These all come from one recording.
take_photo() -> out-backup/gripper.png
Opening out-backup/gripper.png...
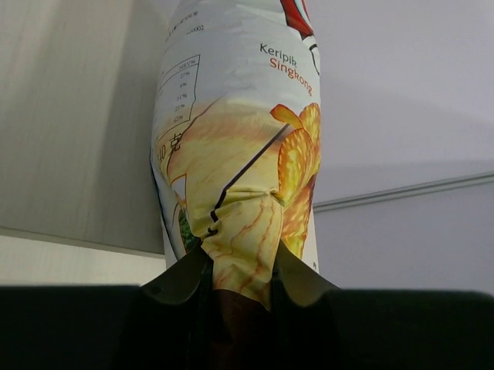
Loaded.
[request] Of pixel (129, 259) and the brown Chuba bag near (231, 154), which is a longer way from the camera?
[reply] pixel (129, 259)
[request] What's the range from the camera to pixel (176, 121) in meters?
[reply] ~0.132 meters
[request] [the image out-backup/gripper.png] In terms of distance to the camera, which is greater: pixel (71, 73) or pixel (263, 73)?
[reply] pixel (71, 73)
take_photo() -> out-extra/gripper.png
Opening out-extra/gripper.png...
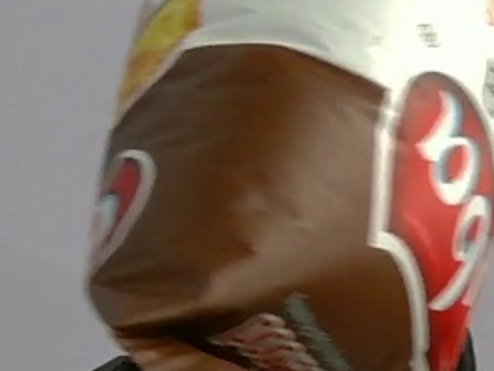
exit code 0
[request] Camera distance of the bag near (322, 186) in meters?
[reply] ~0.122 meters
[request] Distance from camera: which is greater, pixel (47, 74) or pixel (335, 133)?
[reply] pixel (47, 74)
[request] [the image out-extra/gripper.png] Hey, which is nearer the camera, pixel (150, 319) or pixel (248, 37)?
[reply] pixel (150, 319)
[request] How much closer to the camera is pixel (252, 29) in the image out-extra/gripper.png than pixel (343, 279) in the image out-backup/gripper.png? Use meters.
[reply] 0.894 meters
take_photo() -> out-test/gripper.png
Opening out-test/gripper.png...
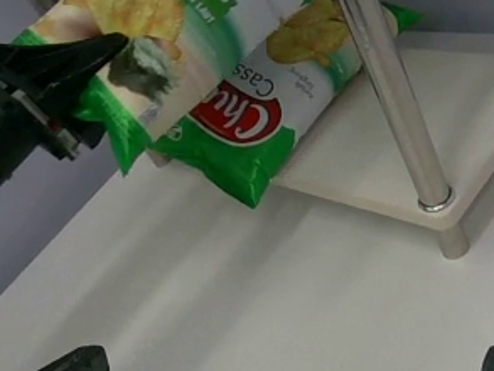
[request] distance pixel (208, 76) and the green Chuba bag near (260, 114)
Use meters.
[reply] ~0.112 meters
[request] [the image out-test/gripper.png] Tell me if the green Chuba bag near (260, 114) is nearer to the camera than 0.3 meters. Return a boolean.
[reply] false
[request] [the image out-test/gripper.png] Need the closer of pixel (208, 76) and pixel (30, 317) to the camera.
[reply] pixel (208, 76)
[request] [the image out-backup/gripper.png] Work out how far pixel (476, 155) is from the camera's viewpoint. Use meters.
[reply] ~0.806 meters
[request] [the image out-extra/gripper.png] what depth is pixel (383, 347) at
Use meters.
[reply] ~0.137 meters
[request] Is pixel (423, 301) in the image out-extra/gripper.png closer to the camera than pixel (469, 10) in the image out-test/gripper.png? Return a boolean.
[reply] true
